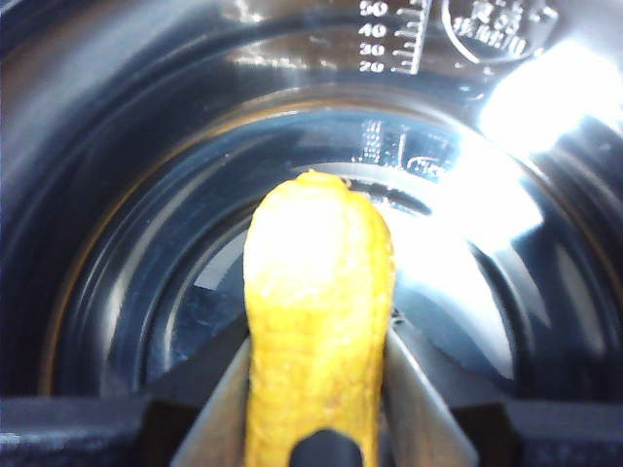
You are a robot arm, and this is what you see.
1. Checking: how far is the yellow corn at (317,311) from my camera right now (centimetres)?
9.8 centimetres
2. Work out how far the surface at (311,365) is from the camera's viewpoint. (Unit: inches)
3.9 inches
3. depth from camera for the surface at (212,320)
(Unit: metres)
0.168 metres
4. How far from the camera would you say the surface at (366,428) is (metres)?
0.104 metres
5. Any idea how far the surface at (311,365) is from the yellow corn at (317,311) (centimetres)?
1.2 centimetres
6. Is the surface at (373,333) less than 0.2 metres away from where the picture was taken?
yes
